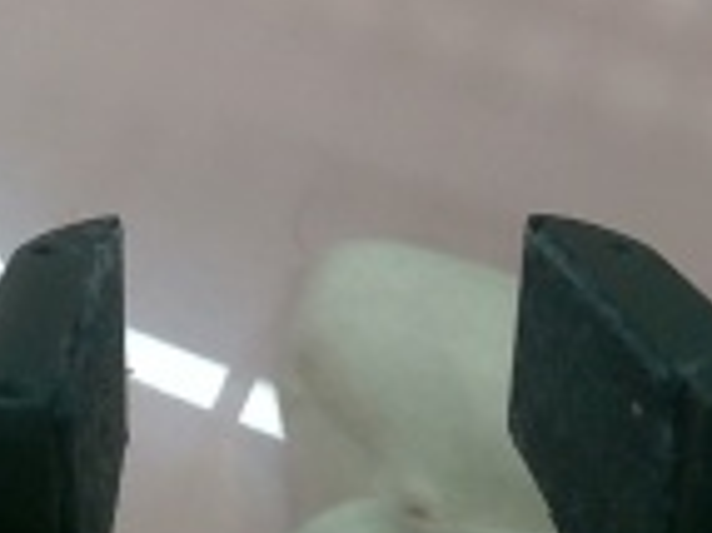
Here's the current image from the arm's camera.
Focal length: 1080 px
camera range to the point at column 22, row 37 - 174 mm
greater camera distance (the point at column 22, row 520, the point at column 326, row 495) - The point at column 326, row 495
deeper of the point at column 97, row 67 and the point at column 92, row 261 - The point at column 97, row 67
estimated 3D distance, the point at column 326, row 495 to the point at column 22, row 520 - 77 mm
the point at column 107, row 47 camera distance - 173 mm
estimated depth of the point at column 32, row 92 - 171 mm
